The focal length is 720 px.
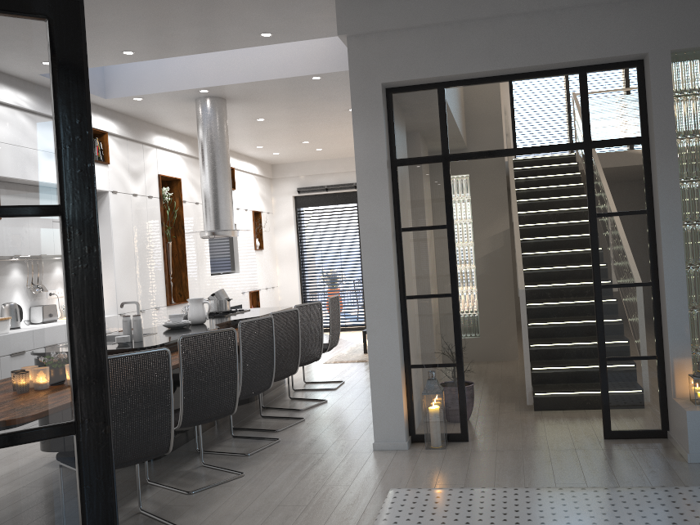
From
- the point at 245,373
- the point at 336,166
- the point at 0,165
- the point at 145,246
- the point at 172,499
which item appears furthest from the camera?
the point at 336,166

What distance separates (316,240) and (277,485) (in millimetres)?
9964

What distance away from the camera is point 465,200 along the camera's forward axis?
9278 mm

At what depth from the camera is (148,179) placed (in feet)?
30.9

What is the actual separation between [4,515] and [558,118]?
15.0 ft

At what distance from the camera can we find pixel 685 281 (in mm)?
4895

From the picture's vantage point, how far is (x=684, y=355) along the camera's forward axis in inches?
193

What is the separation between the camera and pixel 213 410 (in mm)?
4869

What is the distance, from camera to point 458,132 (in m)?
5.39

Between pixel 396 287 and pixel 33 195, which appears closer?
pixel 33 195

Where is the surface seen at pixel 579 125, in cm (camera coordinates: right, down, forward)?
(166, -99, 521)

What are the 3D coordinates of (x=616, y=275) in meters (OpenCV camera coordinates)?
(1.92, 0.10, 5.17)

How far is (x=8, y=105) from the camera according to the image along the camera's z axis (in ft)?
5.34

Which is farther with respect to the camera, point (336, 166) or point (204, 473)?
point (336, 166)

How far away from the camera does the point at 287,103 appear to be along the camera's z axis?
8.78m

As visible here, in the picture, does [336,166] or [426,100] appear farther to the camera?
[336,166]

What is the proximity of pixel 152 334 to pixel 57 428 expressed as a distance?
4.83 m

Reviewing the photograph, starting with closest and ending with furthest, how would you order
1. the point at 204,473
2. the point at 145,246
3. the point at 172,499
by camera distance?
1. the point at 172,499
2. the point at 204,473
3. the point at 145,246

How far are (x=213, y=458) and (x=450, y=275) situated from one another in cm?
225

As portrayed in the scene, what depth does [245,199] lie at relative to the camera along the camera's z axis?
12845 millimetres

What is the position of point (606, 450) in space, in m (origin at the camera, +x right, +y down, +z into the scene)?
(1.75, 1.29, 4.92)

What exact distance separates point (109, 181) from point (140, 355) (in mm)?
5090

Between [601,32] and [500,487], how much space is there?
313 cm
